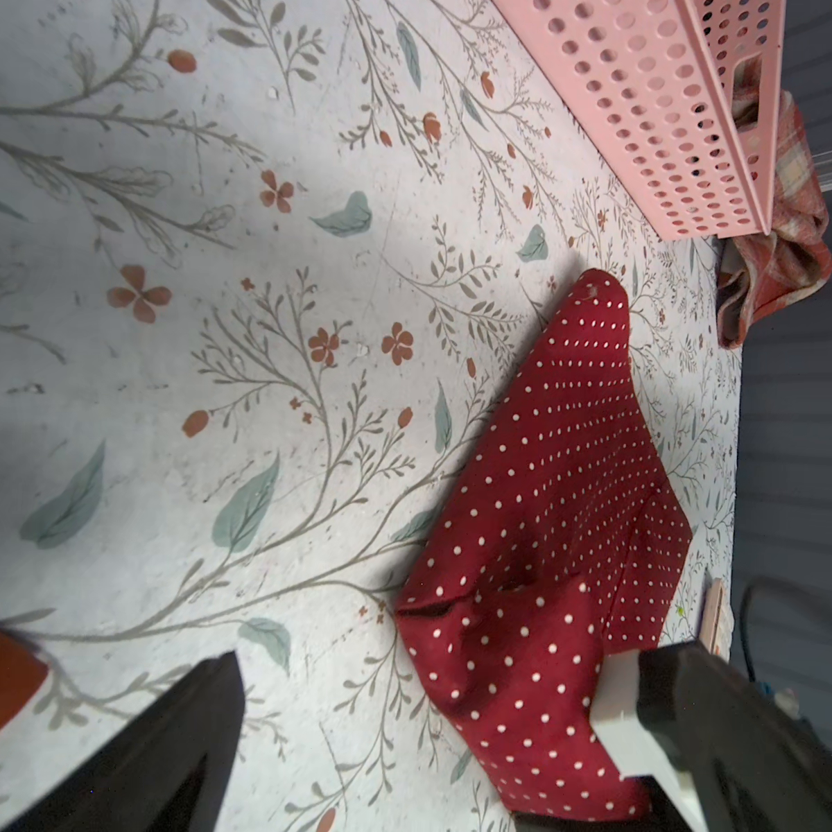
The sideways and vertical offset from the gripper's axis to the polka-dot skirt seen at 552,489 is 2.2 inches to the right and 2.6 inches down.
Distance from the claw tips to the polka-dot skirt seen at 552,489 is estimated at 7.0 inches.
